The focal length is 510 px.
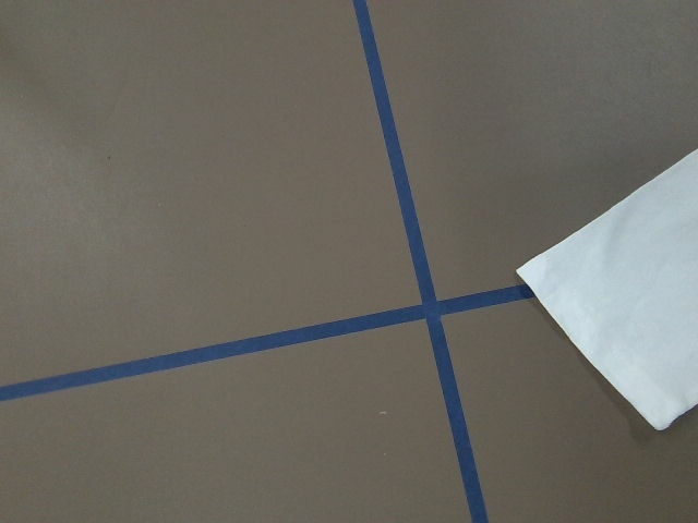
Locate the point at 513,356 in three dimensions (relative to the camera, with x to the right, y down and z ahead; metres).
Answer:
(0.107, 0.061, 0.332)

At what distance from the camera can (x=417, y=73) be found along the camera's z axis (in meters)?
0.381

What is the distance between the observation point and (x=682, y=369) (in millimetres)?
323

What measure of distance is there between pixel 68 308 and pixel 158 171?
0.381 ft

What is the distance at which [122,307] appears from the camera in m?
0.353

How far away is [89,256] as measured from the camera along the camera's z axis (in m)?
0.362

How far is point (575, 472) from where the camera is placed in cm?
31.5

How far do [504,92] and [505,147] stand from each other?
4.4cm

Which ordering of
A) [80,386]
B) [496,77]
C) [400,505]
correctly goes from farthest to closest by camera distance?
[496,77], [80,386], [400,505]

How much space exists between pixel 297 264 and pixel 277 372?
74 millimetres

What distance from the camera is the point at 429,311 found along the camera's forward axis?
1.121ft

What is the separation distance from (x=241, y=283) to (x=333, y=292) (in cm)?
6.4

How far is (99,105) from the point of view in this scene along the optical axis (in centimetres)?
38.8

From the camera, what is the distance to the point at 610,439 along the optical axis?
1.044 ft

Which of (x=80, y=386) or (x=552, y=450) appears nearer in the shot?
(x=552, y=450)

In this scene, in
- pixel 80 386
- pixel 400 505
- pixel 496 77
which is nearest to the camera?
pixel 400 505

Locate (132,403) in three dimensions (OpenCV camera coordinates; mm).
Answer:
(-145, 93, 338)

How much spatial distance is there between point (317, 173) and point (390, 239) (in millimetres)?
72

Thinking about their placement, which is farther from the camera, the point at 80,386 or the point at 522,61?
the point at 522,61

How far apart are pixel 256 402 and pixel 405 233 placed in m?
0.152

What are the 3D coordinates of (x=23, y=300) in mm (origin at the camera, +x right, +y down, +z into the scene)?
(-230, 25, 358)

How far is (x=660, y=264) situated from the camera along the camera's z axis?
339mm

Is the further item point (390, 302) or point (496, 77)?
point (496, 77)
